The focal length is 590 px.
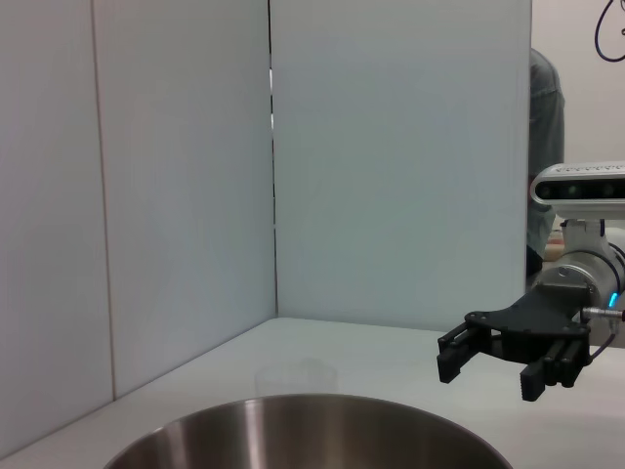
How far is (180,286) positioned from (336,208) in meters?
0.31

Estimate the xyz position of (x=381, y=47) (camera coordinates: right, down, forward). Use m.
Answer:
(0.114, -0.286, 0.901)

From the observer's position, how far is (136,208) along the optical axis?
2.216 feet

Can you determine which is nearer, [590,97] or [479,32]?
[479,32]

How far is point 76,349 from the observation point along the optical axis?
59.8cm

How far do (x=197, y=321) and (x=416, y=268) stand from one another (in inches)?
13.54

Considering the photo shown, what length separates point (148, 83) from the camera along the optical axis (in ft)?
2.28

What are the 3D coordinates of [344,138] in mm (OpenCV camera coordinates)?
(60, -156, 939)

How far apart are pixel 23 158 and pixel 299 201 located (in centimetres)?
50.6

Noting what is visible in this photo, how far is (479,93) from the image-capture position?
0.85 metres

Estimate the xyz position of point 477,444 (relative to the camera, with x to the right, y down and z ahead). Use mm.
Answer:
(99, 120, 346)

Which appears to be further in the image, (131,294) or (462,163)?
(462,163)

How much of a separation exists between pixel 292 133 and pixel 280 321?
1.016 feet

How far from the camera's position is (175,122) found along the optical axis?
741mm

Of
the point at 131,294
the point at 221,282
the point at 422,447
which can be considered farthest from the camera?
the point at 221,282

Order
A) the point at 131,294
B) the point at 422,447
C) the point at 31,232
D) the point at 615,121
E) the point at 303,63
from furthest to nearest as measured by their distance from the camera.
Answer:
1. the point at 615,121
2. the point at 303,63
3. the point at 131,294
4. the point at 31,232
5. the point at 422,447

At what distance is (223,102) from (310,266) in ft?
1.00

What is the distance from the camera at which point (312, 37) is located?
0.94 m

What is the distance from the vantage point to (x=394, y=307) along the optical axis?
93.7 cm

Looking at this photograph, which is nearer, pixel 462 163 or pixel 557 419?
pixel 557 419

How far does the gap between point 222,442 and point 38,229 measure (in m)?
0.29

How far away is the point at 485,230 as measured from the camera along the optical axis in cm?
87.1

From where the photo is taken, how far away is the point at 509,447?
528 mm
